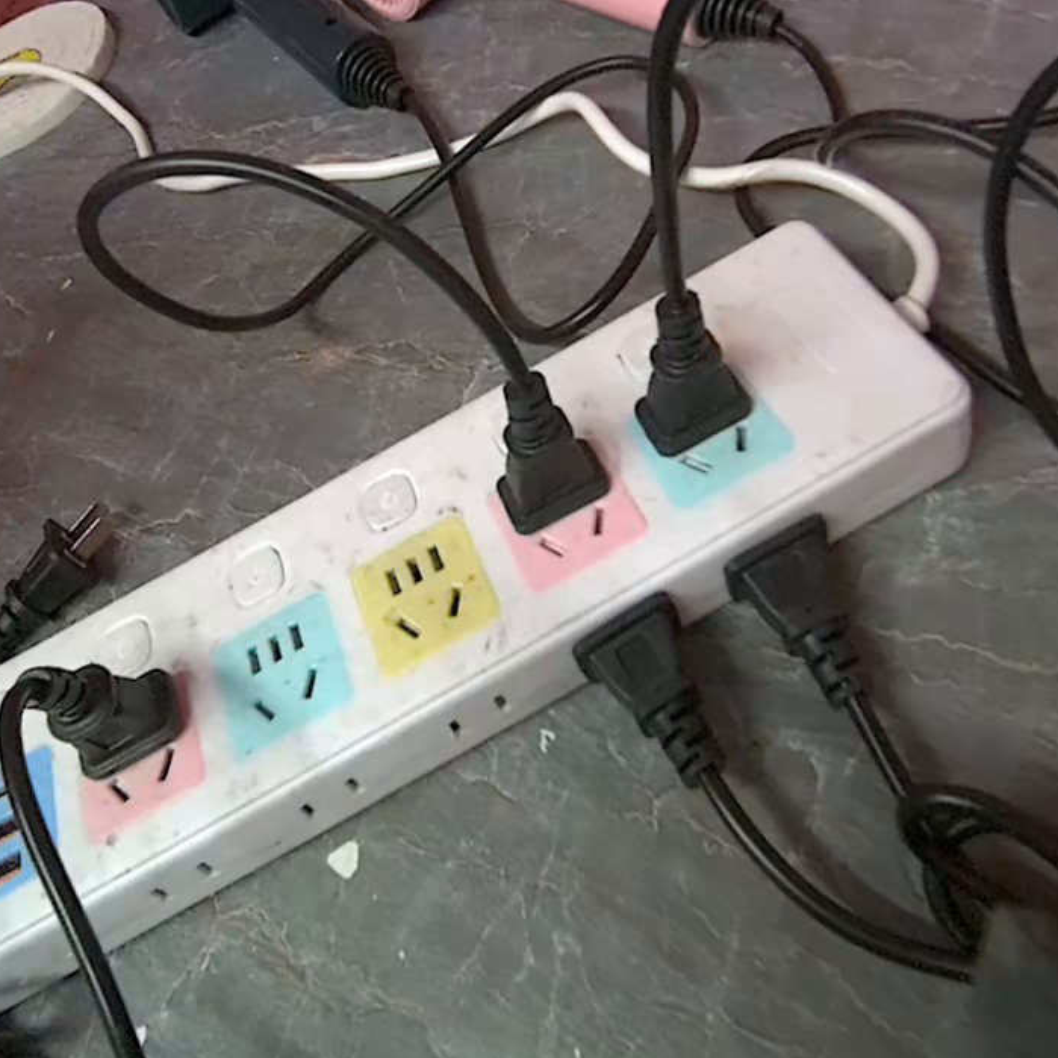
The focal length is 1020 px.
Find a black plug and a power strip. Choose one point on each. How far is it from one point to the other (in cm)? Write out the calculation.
Black plug: pixel (633, 645), depth ≈ 24.7 cm
Power strip: pixel (360, 633), depth ≈ 26.6 cm
Offset in the image plane ≈ 6.8 cm
Depth offset = 26.6 - 24.7 = 1.9 cm
Straight-line distance = √(offset in the image plane² + depth offset²) = √(6.8² + 1.9²) = 7.1 cm
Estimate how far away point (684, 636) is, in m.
0.27
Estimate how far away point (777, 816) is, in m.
0.24
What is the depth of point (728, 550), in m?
0.25
